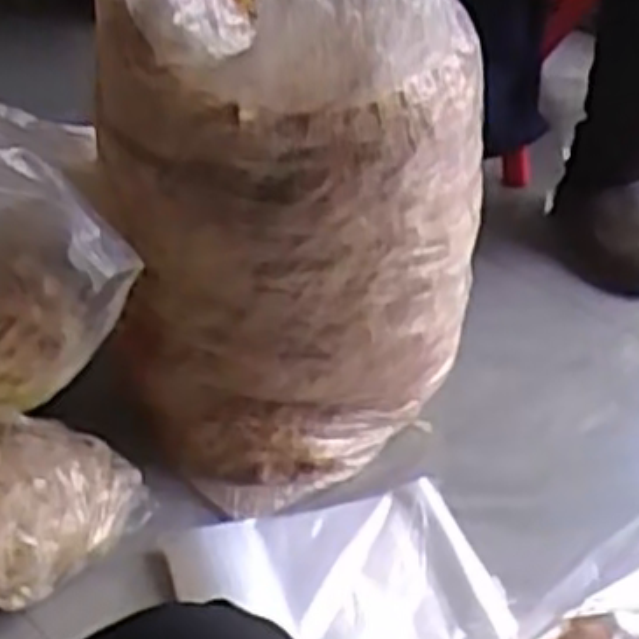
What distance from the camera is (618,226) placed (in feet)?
4.829

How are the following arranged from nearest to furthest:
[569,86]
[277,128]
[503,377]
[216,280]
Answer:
[277,128], [216,280], [503,377], [569,86]

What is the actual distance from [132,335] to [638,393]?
0.534m

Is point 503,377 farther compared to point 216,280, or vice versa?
point 503,377

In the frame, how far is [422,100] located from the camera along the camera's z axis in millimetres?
1001

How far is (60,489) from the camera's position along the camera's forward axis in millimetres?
994

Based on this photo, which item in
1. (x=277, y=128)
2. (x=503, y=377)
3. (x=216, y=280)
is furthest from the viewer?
(x=503, y=377)

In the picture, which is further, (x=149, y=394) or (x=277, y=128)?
(x=149, y=394)

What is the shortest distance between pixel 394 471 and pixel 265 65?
1.505 ft

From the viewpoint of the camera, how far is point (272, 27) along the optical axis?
0.928m

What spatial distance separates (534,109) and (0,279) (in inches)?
33.94

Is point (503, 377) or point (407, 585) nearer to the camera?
point (407, 585)

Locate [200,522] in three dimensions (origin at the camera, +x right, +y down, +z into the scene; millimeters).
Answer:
(-112, 191, 1105)

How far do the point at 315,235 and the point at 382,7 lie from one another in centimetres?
20.1

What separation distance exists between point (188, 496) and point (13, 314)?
0.246 metres

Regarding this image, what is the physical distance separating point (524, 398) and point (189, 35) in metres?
0.573

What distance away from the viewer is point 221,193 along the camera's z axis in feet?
3.358

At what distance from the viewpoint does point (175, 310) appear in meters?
1.132

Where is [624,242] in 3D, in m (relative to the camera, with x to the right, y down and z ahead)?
(0.374, -0.094, 1.469)

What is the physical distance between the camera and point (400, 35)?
946mm

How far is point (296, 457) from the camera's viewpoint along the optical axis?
3.832 ft

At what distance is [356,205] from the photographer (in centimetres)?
101.4

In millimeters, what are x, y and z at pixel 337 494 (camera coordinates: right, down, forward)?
(17, 171, 1146)
